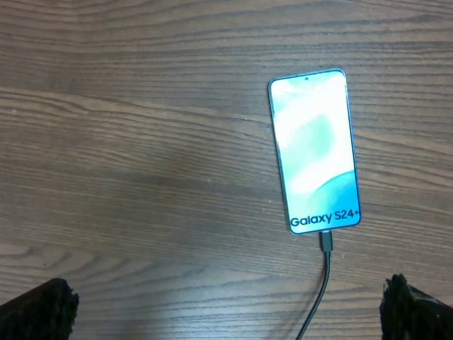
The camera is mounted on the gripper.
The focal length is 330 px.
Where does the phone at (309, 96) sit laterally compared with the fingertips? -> From here, 7.4 centimetres right.
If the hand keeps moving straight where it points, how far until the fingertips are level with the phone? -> About 25.3 centimetres, forward only.
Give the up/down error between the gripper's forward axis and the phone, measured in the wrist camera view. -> Estimate: 0.7 centimetres up.
